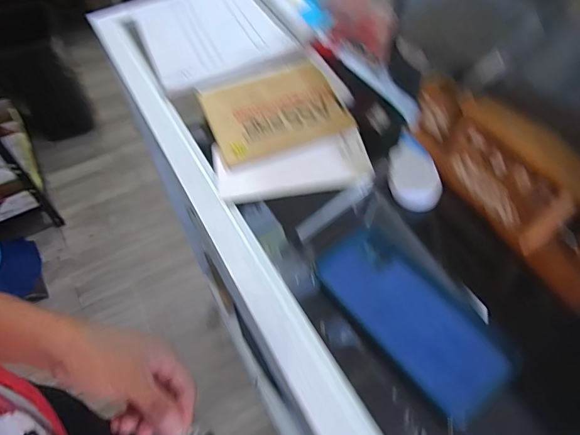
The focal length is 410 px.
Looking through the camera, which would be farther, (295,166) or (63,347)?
(295,166)

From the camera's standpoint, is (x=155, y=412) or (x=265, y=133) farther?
(x=265, y=133)

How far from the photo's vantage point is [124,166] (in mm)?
1917

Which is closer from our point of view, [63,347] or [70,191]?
[63,347]

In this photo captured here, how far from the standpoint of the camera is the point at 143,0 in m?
0.674

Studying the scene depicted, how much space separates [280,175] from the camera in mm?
433

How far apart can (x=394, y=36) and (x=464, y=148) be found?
169 millimetres

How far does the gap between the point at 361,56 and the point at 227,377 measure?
1.105 meters

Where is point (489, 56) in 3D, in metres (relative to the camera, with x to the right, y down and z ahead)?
(0.170, -0.138, 0.353)

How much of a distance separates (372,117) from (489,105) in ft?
0.703

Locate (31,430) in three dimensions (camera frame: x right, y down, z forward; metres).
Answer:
(-0.208, 0.171, 0.333)

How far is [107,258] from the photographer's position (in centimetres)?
163.8

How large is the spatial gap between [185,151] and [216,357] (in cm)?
105.6

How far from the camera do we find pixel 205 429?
1252 mm

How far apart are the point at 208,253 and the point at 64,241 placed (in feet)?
2.682

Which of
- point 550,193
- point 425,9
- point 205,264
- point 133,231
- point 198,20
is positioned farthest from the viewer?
point 133,231

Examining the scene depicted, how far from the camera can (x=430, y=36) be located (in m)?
0.449

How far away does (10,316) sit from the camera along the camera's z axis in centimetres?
34.5

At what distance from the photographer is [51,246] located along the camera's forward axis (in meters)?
1.630

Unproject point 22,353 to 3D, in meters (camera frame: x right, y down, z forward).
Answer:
(-0.220, 0.112, 0.340)

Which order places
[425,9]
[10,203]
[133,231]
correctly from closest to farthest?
[425,9] → [10,203] → [133,231]

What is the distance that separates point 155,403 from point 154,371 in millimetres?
28

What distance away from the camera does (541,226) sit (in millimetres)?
343
